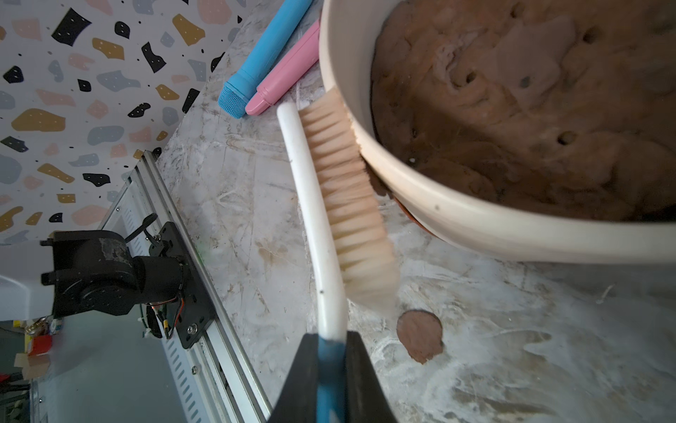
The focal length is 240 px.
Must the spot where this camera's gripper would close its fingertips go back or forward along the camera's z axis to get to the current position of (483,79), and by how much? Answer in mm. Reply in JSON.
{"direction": "forward", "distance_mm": 40}

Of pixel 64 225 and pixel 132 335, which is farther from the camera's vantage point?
pixel 64 225

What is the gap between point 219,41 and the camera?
1.631ft

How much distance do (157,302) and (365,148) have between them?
402 mm

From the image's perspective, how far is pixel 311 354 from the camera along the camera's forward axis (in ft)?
0.259

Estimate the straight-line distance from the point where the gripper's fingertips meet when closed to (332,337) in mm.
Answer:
25

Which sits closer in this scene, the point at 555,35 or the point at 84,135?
the point at 555,35

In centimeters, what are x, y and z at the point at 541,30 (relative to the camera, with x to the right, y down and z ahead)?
(11.0, -8.8, 12.5)

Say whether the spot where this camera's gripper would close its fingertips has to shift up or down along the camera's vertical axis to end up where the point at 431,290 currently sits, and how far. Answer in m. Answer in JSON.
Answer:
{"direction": "down", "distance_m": 0.021}

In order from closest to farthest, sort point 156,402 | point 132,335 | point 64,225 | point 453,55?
point 453,55 → point 156,402 → point 132,335 → point 64,225

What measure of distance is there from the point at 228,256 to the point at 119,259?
0.125m

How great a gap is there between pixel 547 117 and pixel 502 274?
5.19 inches

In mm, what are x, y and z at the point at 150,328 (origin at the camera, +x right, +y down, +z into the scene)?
(-307, 185, 397)

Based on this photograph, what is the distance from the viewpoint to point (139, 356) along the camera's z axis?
0.396m

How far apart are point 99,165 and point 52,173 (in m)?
0.069

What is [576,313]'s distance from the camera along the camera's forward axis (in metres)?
0.179

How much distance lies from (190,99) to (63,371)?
601mm

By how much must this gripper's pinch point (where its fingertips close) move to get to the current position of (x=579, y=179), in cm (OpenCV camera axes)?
(11.4, -6.4, 1.5)

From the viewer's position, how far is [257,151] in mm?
370

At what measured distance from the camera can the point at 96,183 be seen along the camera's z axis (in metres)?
0.511

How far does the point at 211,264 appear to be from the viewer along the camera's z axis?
0.366 meters

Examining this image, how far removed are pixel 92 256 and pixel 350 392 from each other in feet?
1.153

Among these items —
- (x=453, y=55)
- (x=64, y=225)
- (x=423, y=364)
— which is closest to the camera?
(x=453, y=55)

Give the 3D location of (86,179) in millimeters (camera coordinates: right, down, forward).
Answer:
(-516, -60, 495)

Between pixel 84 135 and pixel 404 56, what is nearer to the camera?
pixel 404 56

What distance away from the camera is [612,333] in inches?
6.64

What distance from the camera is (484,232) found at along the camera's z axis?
0.249 feet
